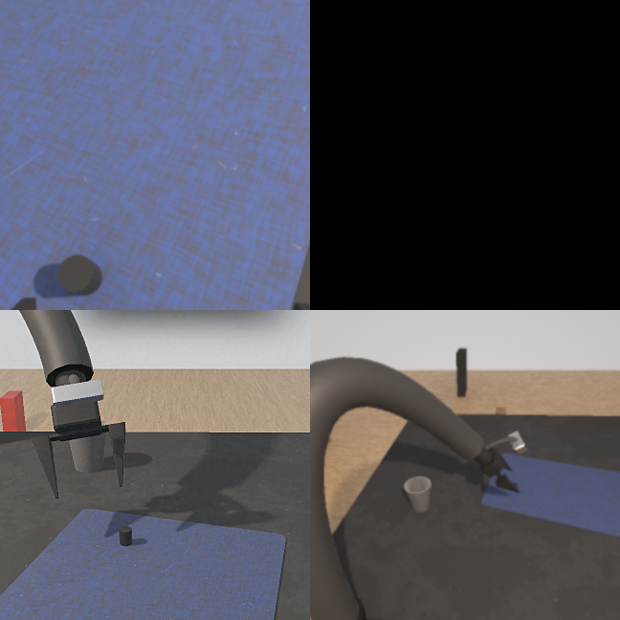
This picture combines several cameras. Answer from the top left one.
camera-nearest of the point at (47, 132) and the cap at (80, 276)	cap at (80, 276)
closer one (the point at (203, 31), the point at (28, 243))	point at (28, 243)
the point at (182, 154) depth from viewpoint (inches)	9.2
